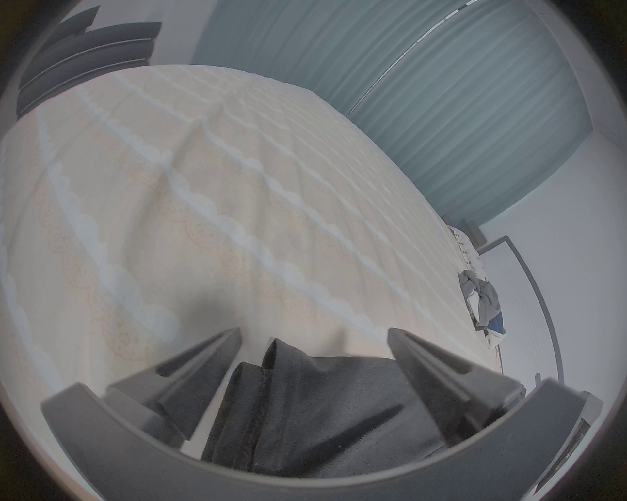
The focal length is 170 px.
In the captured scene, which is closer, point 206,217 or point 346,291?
point 206,217

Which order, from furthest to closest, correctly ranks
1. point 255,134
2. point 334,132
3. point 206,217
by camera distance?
point 334,132 → point 255,134 → point 206,217

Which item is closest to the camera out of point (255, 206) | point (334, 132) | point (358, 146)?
point (255, 206)

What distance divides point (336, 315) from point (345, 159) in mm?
330

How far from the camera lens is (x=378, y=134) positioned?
1120 millimetres

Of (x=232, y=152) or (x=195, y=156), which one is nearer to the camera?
(x=195, y=156)

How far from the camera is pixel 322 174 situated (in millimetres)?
243

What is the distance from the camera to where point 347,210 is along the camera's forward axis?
230 mm

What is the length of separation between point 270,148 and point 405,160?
4.711 feet

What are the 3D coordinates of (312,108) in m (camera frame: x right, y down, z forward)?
(0.001, -0.501, 0.490)

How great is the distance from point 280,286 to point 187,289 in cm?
6.1

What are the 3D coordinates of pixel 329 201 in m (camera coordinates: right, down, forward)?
(0.022, -0.063, 0.212)

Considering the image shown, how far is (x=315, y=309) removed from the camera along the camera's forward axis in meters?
0.13

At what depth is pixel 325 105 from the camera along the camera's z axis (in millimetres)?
695

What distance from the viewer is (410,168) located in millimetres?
1232

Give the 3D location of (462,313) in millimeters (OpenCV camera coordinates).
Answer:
(426, 180, 367)

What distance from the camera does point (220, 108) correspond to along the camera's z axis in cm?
17.9

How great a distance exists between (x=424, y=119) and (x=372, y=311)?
5.032ft

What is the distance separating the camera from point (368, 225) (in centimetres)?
24.6

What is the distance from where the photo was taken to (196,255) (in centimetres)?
9.4

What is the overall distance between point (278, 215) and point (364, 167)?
0.36 metres

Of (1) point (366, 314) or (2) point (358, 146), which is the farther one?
(2) point (358, 146)

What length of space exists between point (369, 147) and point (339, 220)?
2.119 feet
